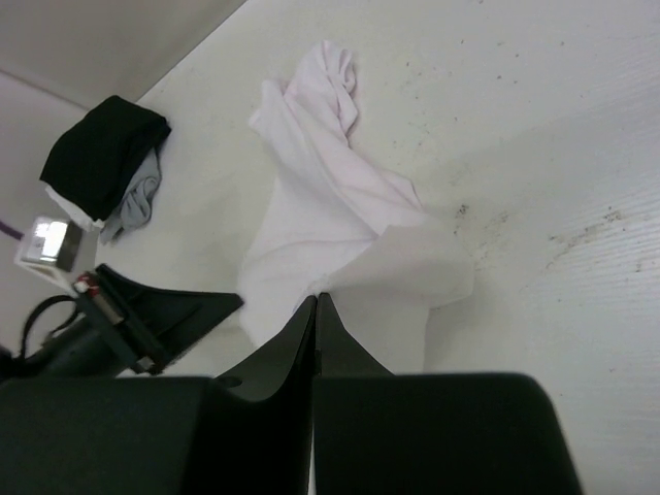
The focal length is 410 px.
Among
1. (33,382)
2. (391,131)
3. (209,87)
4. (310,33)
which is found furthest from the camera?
(209,87)

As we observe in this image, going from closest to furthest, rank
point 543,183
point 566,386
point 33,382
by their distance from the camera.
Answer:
point 33,382, point 566,386, point 543,183

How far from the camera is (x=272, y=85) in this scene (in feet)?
1.421

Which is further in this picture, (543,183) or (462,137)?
(462,137)

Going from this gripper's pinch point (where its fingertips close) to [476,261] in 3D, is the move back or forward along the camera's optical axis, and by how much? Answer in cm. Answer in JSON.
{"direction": "forward", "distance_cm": 14.7}

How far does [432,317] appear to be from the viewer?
1.017 ft

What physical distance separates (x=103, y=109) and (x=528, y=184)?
70.6 cm

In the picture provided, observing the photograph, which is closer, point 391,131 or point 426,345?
point 426,345

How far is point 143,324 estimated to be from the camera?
1.052 ft

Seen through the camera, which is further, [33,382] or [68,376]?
[68,376]

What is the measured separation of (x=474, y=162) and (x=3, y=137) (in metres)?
0.872

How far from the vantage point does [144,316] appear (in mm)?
327

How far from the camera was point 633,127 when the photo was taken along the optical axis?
0.249 m

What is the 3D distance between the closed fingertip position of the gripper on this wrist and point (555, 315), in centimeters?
18.3

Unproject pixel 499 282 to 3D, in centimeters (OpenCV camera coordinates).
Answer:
(11.7, 2.2, 28.3)

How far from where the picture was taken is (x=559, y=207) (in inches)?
10.54

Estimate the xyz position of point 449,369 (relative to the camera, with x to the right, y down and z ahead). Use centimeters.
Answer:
(8.5, 8.6, 29.3)

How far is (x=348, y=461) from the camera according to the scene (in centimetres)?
3.0

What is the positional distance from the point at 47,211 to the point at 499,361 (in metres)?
0.866

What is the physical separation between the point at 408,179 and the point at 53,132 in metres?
0.829

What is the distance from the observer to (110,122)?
0.670m

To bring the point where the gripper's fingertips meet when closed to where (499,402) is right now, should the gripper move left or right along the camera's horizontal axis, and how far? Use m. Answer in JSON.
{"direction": "right", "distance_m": 0.018}

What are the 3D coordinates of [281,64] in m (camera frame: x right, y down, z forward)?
(-0.064, -0.235, 0.508)

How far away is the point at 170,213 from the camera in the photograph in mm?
613

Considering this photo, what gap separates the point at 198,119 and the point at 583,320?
572 millimetres

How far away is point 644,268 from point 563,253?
0.141 ft

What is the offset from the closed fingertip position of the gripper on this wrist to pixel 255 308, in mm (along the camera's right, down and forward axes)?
(-78, 43, 290)
